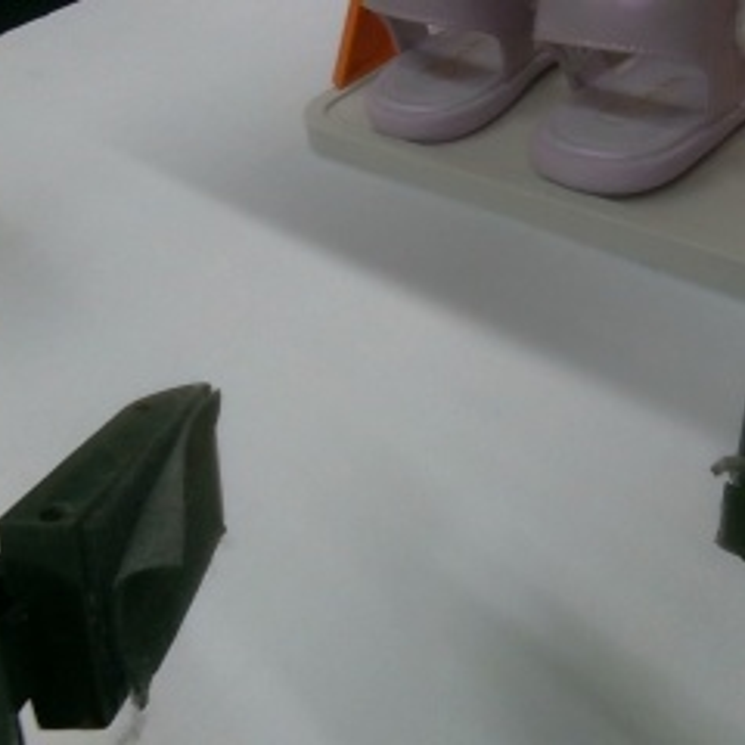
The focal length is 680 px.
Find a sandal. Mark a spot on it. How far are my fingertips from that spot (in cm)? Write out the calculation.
Where the fingertips would meet: pixel (465, 411), depth ≈ 11.2 cm
Sandal: pixel (464, 69), depth ≈ 26.9 cm
Ahead = object depth − fingertip depth = 26.9 − 11.2 = 15.7 cm
Right of the fingertips ≈ 1.2 cm
Down from the fingertips ≈ -12.7 cm
Total distance = √(ahead² + right² + down²) = √(15.7² + 1.2² + (-12.7)²) = 20.2 cm
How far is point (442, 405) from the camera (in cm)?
18.6
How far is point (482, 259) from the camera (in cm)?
22.5
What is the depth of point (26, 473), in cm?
19.1
